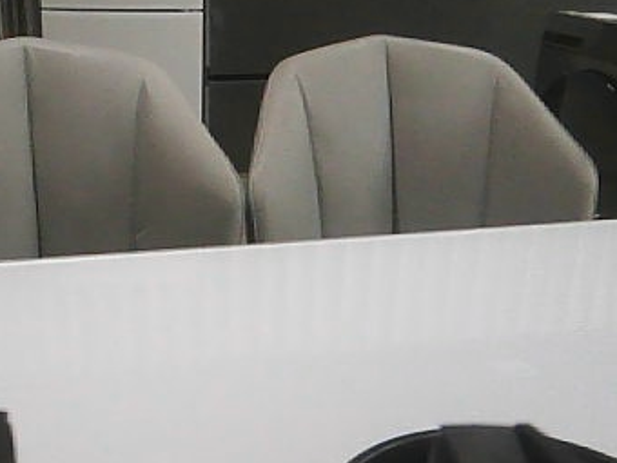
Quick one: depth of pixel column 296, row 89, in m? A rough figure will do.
1.22 meters.
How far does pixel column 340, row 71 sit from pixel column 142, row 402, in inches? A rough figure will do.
29 inches.
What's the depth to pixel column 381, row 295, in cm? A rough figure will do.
83 centimeters.
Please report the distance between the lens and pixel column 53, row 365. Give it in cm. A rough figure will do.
67 centimeters.
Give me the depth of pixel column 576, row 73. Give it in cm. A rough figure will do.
234 centimeters.
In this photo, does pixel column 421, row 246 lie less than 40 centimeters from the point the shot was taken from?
Nope.
